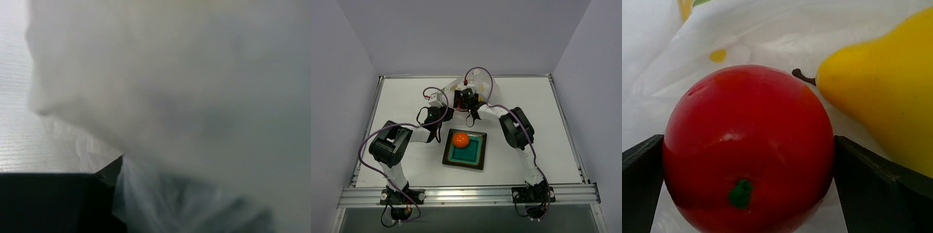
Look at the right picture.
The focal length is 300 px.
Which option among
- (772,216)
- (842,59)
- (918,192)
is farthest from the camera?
(842,59)

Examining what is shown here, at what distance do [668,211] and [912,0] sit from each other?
0.609ft

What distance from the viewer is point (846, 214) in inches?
5.08

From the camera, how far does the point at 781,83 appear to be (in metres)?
0.113

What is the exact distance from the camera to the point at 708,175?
9.9 cm

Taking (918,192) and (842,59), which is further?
(842,59)

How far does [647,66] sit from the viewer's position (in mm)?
184

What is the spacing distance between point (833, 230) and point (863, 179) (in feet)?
0.223

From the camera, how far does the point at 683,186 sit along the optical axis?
10.3 centimetres

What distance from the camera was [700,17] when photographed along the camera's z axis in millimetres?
179

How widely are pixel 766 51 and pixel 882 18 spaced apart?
6.7cm

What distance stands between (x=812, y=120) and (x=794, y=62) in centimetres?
6.7

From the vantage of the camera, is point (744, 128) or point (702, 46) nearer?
point (744, 128)

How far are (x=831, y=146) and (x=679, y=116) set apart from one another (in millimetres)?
61

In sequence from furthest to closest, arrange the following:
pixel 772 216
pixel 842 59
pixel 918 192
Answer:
pixel 842 59 → pixel 772 216 → pixel 918 192

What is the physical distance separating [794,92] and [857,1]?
0.086 m

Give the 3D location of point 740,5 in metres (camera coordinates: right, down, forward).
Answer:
(-0.022, -0.068, 0.175)

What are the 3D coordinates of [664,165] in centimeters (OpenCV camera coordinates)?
(-4.6, 2.0, 11.7)

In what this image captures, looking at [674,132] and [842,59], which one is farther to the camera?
[842,59]

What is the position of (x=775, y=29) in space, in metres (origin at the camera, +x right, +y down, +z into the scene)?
(-0.001, -0.051, 0.172)

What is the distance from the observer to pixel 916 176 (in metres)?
0.095

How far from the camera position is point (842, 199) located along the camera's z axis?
0.133 meters

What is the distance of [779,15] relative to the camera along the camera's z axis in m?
0.172
